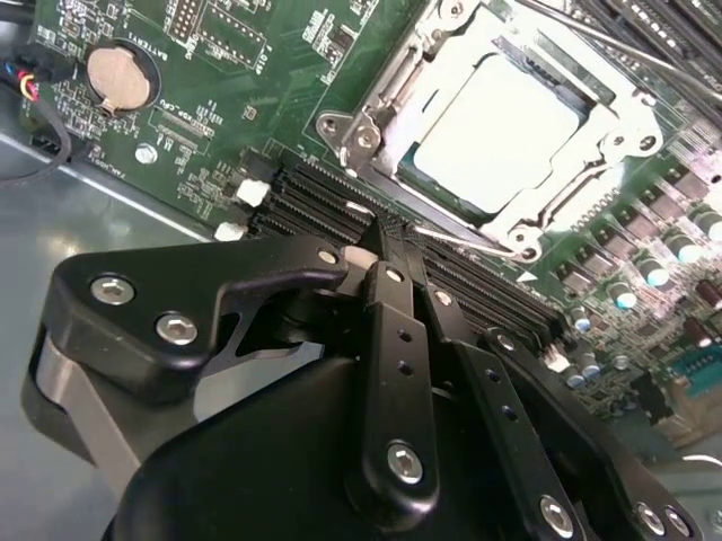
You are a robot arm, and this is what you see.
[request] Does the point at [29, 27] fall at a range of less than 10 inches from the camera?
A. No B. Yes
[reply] B
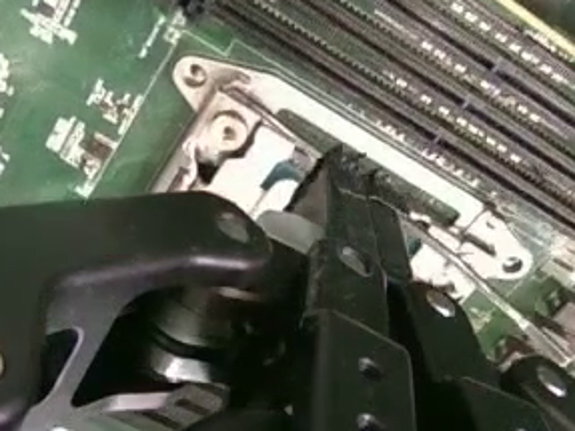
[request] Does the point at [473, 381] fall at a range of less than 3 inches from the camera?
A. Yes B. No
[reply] B
